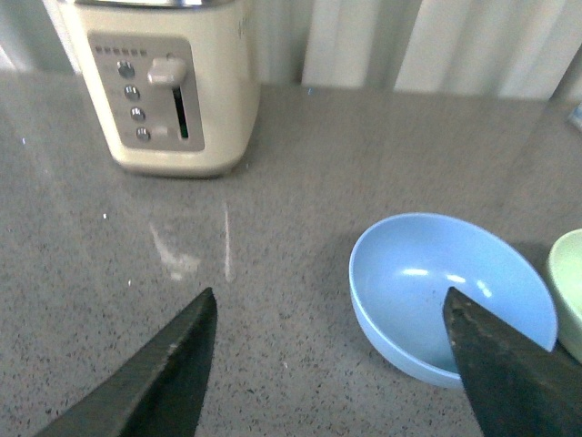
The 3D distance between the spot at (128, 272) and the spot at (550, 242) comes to 40.5 centimetres.
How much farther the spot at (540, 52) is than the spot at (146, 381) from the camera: 48.5 centimetres.
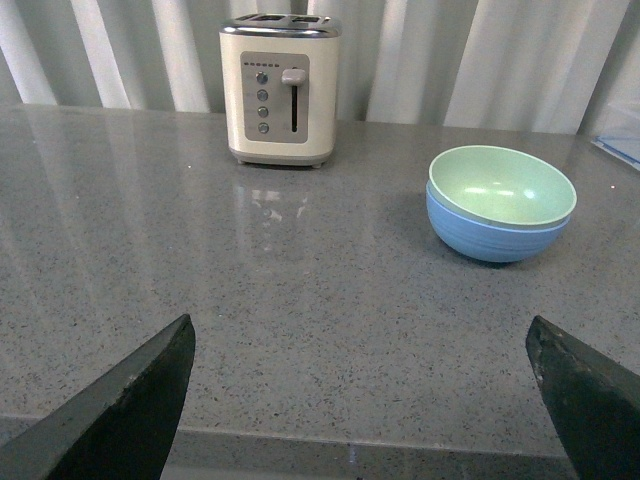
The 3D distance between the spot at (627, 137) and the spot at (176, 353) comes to 90.6 centimetres.
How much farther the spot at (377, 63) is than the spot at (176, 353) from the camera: 64.5 centimetres.
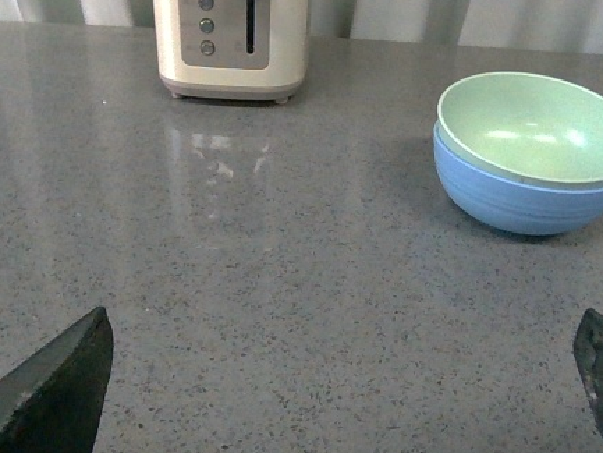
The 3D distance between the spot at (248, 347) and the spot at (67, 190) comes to 21.3 centimetres.
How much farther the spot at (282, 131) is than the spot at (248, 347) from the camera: 22.5 centimetres.
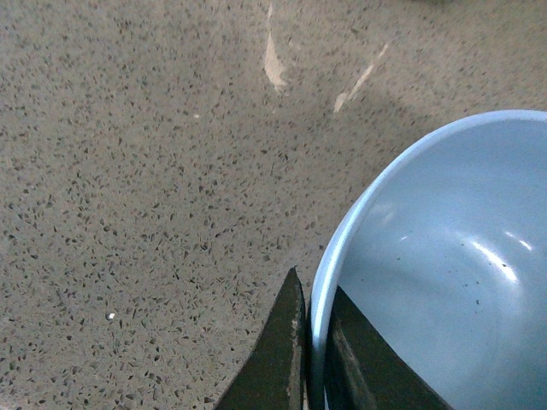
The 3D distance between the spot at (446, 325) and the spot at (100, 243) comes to 14.8 centimetres.
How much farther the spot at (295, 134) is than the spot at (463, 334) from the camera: 4.8 centimetres.
